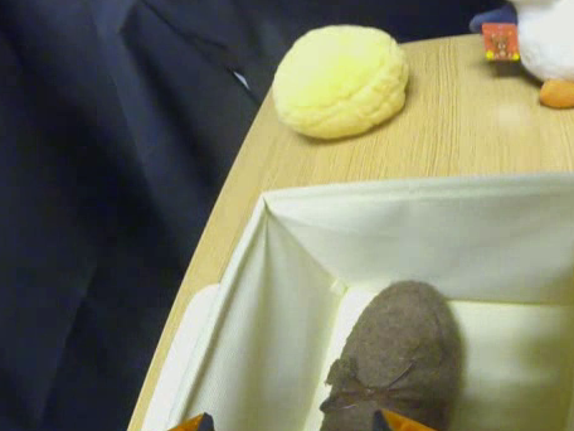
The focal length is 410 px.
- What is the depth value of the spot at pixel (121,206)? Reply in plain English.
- The distance between the lens and the spot at pixel (121,206) is 769 mm.
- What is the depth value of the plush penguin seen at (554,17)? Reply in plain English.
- The distance between the lens and the plush penguin seen at (554,17) is 310 mm.
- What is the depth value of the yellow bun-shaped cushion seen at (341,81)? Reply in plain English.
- The distance between the lens and the yellow bun-shaped cushion seen at (341,81) is 432 mm.
